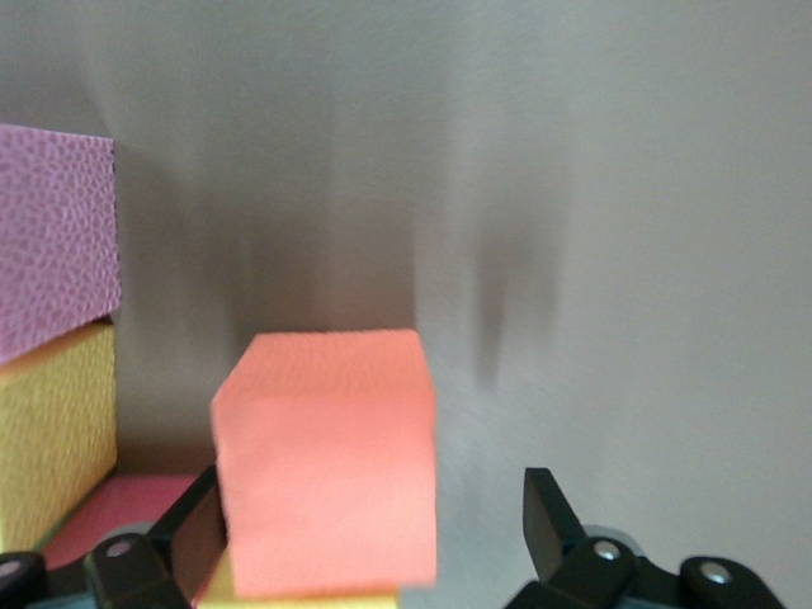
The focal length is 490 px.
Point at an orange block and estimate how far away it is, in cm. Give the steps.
Pixel: (322, 418)
Edge pixels: (219, 467), (434, 460)
Size in pixels = √((434 − 219)² + (467 − 460)²) = 215 px
Real size ≈ 5.6 cm
Distance from the camera = focal length × real size ÷ size in pixels = 490 × 5.6 ÷ 215 = 12.8 cm
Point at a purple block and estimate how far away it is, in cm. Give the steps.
Pixel: (60, 282)
Edge pixels: (60, 133), (60, 334)
Size in pixels = 334 − 133 = 201 px
Real size ≈ 5.9 cm
Distance from the camera = focal length × real size ÷ size in pixels = 490 × 5.9 ÷ 201 = 14.4 cm
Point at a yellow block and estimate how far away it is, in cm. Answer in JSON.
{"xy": [57, 387], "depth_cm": 15.6}
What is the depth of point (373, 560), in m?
0.134
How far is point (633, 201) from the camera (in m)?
0.178
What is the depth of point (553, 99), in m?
0.168
